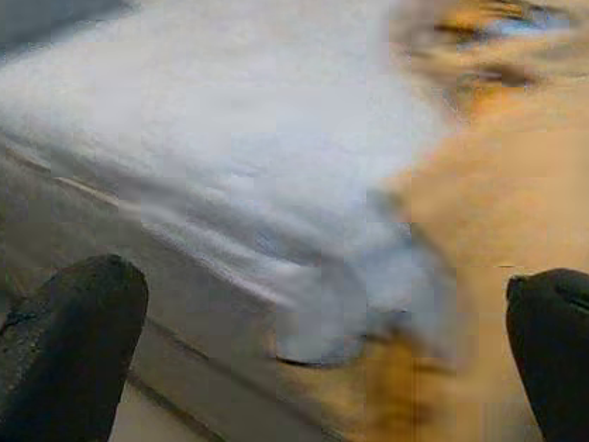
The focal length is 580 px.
which of the surface at (x=227, y=149) and the surface at (x=565, y=102) does the camera see from farther away

The surface at (x=227, y=149)

Length of the straight line joining the surface at (x=519, y=354) and the surface at (x=193, y=256)? A rough figure will do.

Roughly 57 cm

Quick one: depth of the surface at (x=555, y=330)? A rough figure will do.

Roughly 8 cm

Let me know the depth of the surface at (x=424, y=278). A rough figure will do.

Roughly 43 cm

36 cm: is the surface at (x=193, y=256) farther than that from the camera? Yes or no?

Yes

Estimate how far from the lens the surface at (x=519, y=354) is. A rough figure will do.

Roughly 10 cm

Work out how far the surface at (x=227, y=149) is from the surface at (x=555, y=330). A rough figure will do.

Roughly 57 cm

